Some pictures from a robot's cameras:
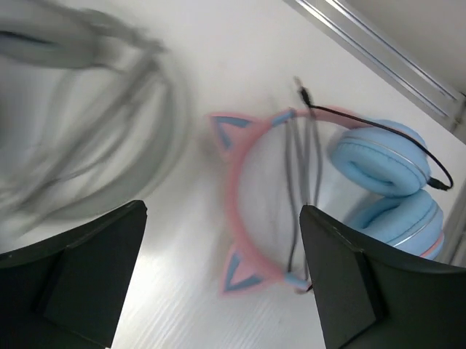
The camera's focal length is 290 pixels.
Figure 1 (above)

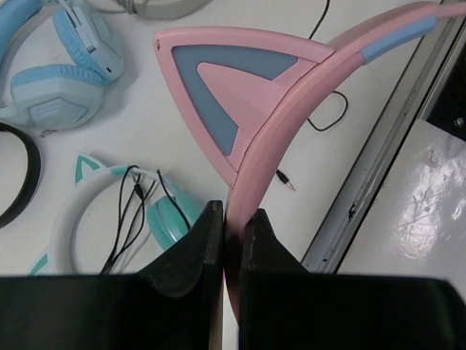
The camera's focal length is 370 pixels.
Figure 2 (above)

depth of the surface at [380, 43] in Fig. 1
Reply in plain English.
The distance from the camera to the surface at [380, 43] in Fig. 1 is 13.7 inches.

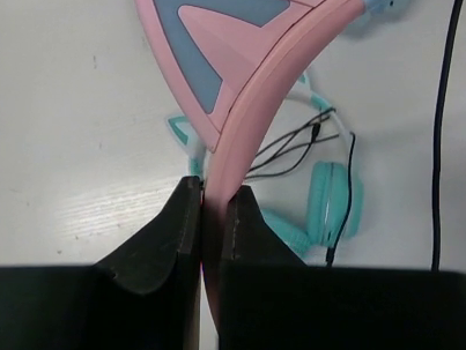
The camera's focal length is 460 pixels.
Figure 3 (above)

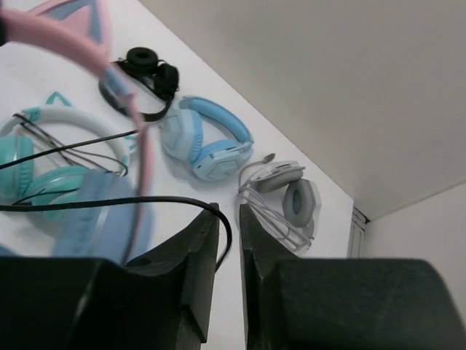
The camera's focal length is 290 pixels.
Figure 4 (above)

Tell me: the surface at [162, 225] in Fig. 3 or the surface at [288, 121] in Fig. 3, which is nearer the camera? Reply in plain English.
Comparing the surface at [162, 225] in Fig. 3 with the surface at [288, 121] in Fig. 3, the nearer to the camera is the surface at [162, 225] in Fig. 3.

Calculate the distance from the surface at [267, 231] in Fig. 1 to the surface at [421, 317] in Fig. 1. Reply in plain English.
Measured point to point, the surface at [267, 231] in Fig. 1 and the surface at [421, 317] in Fig. 1 are 9.3 inches apart.

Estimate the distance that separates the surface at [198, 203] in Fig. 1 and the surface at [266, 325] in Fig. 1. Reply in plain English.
The real-world distance between the surface at [198, 203] in Fig. 1 and the surface at [266, 325] in Fig. 1 is approximately 5.4 inches.

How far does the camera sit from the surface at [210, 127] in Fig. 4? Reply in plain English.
From the lens, the surface at [210, 127] in Fig. 4 is about 27.3 inches away.

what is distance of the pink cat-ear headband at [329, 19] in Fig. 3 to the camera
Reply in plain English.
The distance from the camera to the pink cat-ear headband at [329, 19] in Fig. 3 is 4.5 inches.

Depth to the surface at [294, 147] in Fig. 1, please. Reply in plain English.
Seen from the camera, the surface at [294, 147] in Fig. 1 lies at a depth of 12.1 inches.

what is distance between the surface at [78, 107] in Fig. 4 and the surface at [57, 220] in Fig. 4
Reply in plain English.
Measured point to point, the surface at [78, 107] in Fig. 4 and the surface at [57, 220] in Fig. 4 are 9.2 inches apart.

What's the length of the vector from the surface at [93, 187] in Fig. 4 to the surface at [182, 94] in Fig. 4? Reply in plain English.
Measured point to point, the surface at [93, 187] in Fig. 4 and the surface at [182, 94] in Fig. 4 are 21.7 inches apart.

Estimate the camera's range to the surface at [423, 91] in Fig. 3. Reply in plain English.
Along the camera's viewing axis, the surface at [423, 91] in Fig. 3 is 20.4 inches out.

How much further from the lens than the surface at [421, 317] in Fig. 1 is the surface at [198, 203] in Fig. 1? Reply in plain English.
Subtracting the depth of the surface at [421, 317] in Fig. 1 from that of the surface at [198, 203] in Fig. 1 gives 8.8 inches.

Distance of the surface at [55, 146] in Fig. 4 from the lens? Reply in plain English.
The camera sees the surface at [55, 146] in Fig. 4 at a depth of 17.9 inches.

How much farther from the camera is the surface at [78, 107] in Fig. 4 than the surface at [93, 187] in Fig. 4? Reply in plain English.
The surface at [78, 107] in Fig. 4 is more remote from the camera than the surface at [93, 187] in Fig. 4 by 13.3 inches.

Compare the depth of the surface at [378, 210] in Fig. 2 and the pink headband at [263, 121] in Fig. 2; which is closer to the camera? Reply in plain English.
Comparing the surface at [378, 210] in Fig. 2 and the pink headband at [263, 121] in Fig. 2, the smaller distance from the camera belongs to the pink headband at [263, 121] in Fig. 2.

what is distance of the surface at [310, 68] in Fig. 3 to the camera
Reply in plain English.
The camera depth at the surface at [310, 68] in Fig. 3 is 20.8 inches.

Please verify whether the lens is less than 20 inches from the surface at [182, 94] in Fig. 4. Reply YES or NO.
NO

